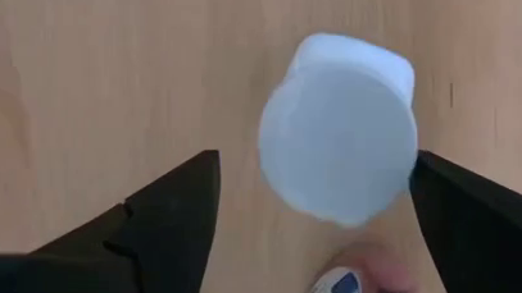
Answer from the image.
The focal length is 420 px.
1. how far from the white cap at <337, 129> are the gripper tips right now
0.4 in from the fingertips.
